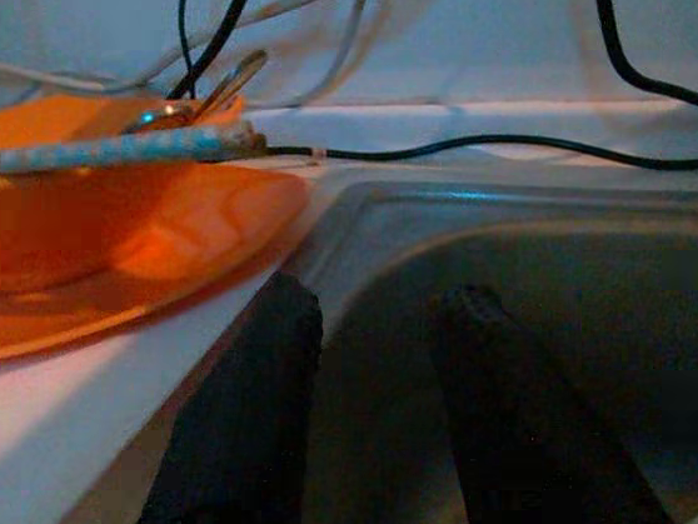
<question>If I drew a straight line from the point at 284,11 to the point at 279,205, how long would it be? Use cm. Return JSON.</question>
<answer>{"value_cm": 15.4}</answer>
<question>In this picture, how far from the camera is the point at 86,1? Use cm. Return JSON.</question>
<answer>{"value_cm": 37.1}</answer>
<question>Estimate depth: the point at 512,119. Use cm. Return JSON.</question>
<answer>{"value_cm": 33.8}</answer>
